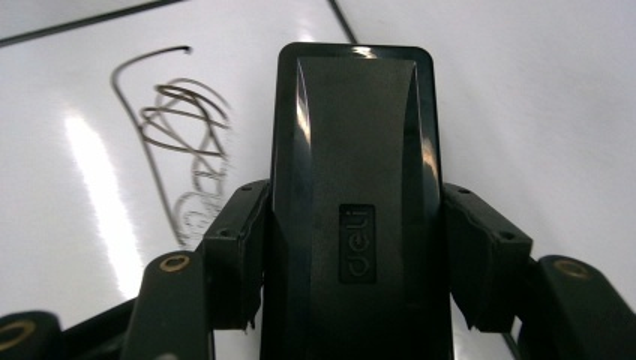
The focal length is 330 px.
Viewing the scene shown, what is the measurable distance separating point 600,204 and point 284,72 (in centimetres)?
14.3

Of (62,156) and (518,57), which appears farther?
(518,57)

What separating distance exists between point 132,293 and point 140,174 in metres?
0.04

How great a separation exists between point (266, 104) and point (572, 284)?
10.7cm

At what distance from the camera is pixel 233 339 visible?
9.4cm

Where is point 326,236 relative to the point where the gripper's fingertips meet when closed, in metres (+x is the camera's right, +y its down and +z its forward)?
(-0.007, 0.007, -0.034)

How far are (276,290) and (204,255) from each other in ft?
0.07

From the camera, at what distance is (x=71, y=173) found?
11.3 cm

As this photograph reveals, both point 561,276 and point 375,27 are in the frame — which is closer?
point 561,276

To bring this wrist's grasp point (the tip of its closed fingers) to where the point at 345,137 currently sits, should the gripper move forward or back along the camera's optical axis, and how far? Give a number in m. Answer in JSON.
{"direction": "back", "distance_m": 0.028}

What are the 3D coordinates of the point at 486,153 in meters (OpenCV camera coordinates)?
(0.071, -0.011, 0.137)

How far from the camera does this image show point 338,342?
0.241ft

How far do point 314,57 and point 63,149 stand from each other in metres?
0.10

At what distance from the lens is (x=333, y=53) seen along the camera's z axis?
0.09 m

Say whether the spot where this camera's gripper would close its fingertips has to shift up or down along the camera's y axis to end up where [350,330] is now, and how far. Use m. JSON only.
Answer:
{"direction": "down", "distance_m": 0.028}

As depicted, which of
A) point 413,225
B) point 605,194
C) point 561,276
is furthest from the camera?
point 605,194

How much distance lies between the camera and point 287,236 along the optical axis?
0.08 meters

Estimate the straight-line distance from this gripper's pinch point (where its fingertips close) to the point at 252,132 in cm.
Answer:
4.3

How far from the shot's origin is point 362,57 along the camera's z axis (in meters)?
0.09

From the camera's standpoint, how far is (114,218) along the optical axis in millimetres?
111

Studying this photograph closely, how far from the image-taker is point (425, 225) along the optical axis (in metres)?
0.08

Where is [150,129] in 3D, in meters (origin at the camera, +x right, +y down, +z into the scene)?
(-0.062, -0.018, 0.120)

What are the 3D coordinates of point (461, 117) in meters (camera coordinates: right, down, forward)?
(0.062, -0.027, 0.140)

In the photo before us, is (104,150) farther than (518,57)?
No

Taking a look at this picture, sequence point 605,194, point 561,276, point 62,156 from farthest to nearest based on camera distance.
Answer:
point 605,194
point 62,156
point 561,276

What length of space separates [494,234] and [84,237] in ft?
0.40

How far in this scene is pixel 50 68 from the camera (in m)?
0.12
